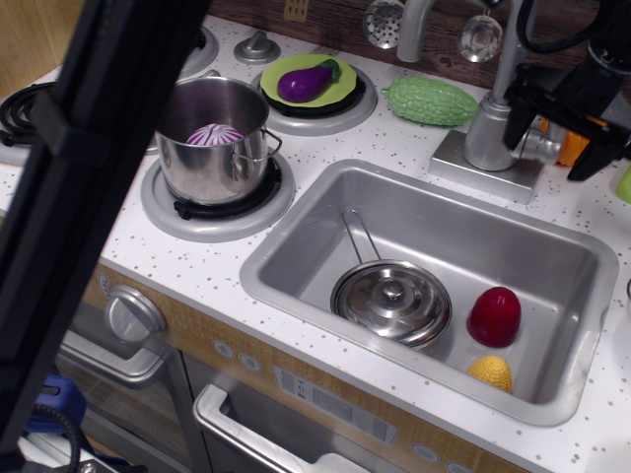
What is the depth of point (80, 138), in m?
0.15
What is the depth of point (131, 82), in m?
0.15
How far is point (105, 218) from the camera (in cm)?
16.7
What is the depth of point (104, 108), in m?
0.15
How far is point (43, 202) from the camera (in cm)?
15.6
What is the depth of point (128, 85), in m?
0.15
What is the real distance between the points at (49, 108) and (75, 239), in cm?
3.5
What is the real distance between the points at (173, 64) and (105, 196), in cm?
4.0
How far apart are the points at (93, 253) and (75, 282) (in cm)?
1.0
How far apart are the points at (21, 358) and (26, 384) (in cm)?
1.2
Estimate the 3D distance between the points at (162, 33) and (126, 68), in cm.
1.2
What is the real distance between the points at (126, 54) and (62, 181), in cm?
3.6
